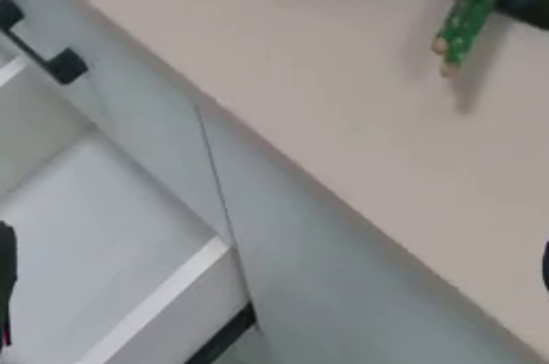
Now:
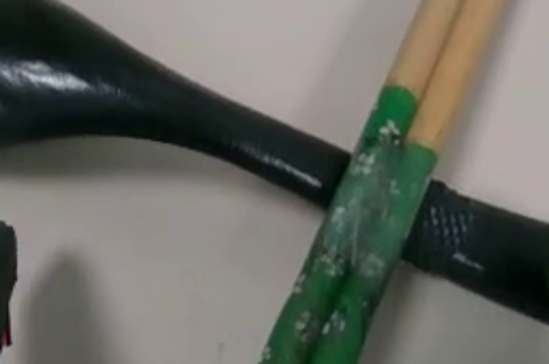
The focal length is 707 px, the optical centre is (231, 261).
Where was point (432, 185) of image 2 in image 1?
out of view
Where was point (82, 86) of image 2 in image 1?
out of view
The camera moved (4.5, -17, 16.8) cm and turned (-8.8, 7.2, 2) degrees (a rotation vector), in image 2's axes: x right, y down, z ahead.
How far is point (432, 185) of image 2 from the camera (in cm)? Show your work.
Same point in image 1: out of view, so can't triangulate
Depth ≈ 14.9 cm
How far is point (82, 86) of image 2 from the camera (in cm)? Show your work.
Same point in image 1: out of view, so can't triangulate
Depth ≈ 14.3 cm
